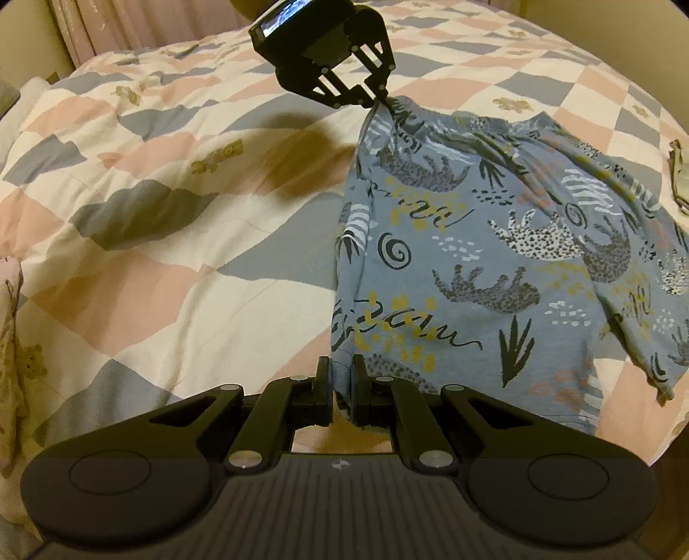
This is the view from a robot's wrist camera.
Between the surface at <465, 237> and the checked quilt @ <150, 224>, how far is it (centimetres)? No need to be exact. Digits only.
35
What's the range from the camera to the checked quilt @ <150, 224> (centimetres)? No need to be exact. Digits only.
32
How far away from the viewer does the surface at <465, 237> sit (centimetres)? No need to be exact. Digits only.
27
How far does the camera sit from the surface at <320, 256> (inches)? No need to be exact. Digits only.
11
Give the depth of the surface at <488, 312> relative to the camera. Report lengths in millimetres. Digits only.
235
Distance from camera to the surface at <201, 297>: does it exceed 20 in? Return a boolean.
false
